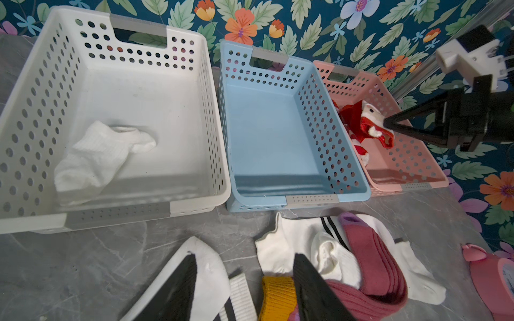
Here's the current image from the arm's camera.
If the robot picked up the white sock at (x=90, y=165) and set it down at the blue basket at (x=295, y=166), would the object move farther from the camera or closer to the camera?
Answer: farther
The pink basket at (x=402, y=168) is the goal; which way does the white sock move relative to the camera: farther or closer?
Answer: farther
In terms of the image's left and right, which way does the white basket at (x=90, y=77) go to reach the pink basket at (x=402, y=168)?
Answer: right
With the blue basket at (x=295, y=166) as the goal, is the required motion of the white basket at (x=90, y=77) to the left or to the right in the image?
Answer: right
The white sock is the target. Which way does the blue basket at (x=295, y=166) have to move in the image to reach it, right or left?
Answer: left
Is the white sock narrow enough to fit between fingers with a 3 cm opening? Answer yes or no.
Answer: no
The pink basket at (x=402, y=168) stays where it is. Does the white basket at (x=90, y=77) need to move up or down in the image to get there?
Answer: down
